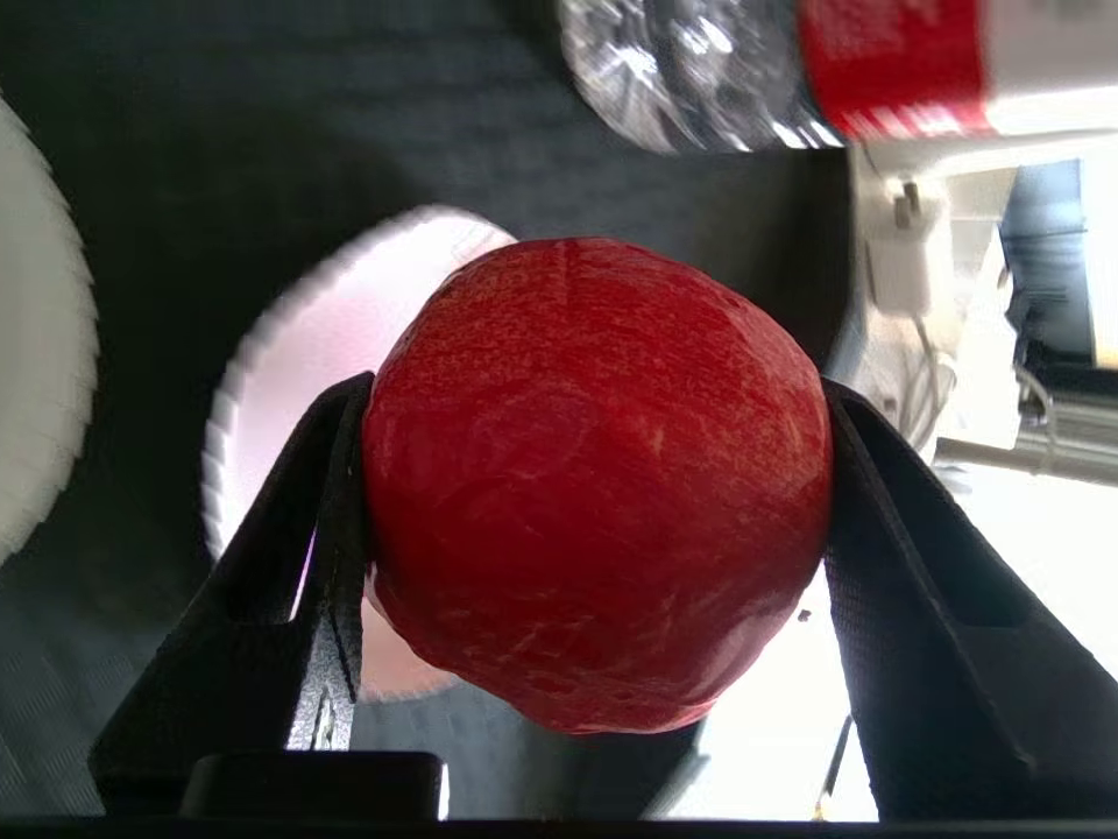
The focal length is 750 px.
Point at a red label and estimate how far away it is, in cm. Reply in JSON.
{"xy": [828, 58], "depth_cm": 14.9}
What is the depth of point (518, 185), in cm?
18.6
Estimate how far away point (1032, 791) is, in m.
0.063
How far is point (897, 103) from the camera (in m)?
0.148
